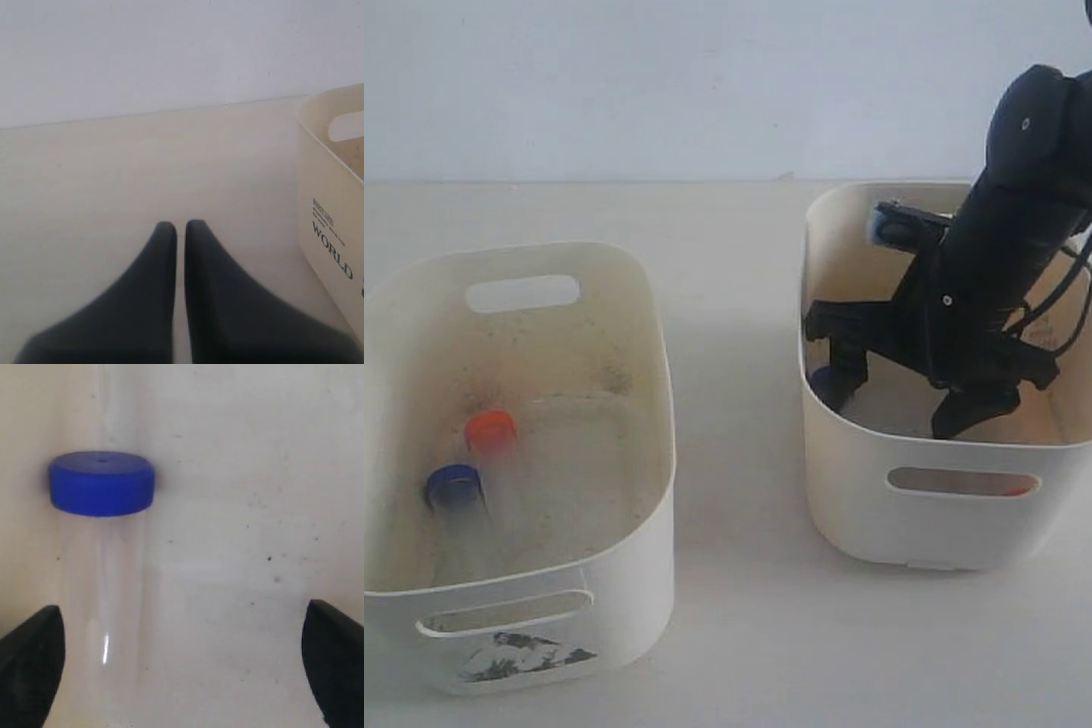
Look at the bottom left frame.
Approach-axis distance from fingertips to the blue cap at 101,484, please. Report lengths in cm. About 0.8 cm
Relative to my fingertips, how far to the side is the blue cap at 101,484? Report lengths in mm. 24 mm left
